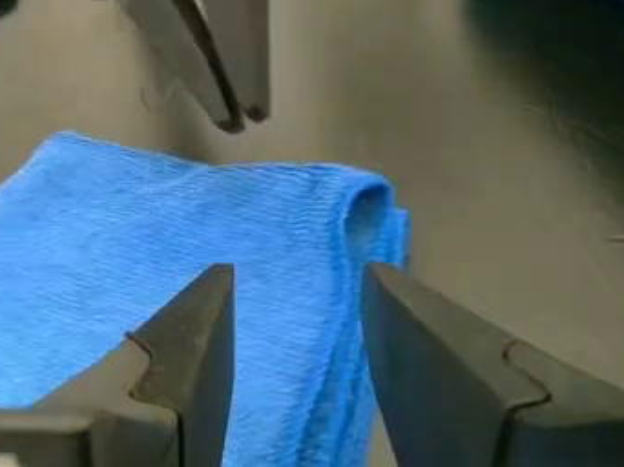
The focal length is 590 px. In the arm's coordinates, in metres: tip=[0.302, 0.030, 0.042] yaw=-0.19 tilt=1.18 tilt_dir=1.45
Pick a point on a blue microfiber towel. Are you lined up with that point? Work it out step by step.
Blue microfiber towel: at (110, 221)
Going straight down, the gripper lands at: (320, 408)
Gap right in the picture ≈ -0.060 m
Gap up in the picture ≈ 0.064 m
Picture right, in the arm's axes = (cos(yaw), sin(yaw)) = (cos(-0.19), sin(-0.19)) = (0.982, -0.189)
Picture up, in the arm's axes = (-sin(yaw), cos(yaw)) = (0.189, 0.982)
Move = gap right × picture right + gap up × picture up = -0.060 × (0.982, -0.189) + 0.064 × (0.189, 0.982) = (-0.047, 0.074) m
New position = tip + move = (0.302, 0.030) + (-0.047, 0.074) = (0.255, 0.104) m
Length of the move = √((-0.047)² + 0.074²) = 0.088 m
Lined up (within 0.02 m)? 0.088 ≥ 0.02, so no
